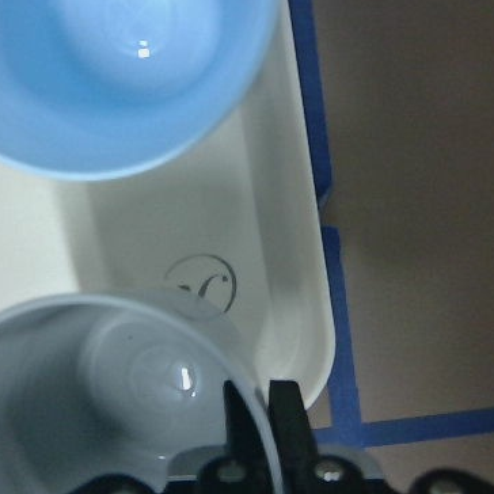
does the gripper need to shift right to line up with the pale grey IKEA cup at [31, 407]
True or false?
False

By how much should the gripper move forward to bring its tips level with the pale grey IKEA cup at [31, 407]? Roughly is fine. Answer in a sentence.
Along where the gripper points, the separation between its tips and the pale grey IKEA cup at [31, 407] is 2 cm.

